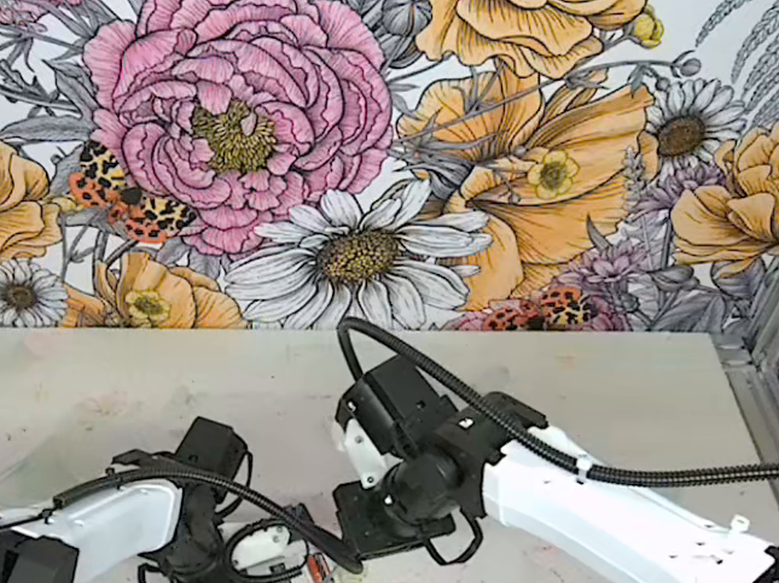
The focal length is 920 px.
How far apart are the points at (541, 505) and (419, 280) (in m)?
0.650
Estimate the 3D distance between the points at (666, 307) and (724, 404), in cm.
15.5
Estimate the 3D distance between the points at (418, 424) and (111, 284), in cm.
63.0
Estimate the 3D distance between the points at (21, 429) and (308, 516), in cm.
43.5
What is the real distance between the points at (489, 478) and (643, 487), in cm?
9.8
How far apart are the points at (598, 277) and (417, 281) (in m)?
0.238
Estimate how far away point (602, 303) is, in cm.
124.0
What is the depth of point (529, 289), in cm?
122.0
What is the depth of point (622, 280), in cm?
121.5
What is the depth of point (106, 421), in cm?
115.1
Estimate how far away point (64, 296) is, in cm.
122.4
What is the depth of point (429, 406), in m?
0.713
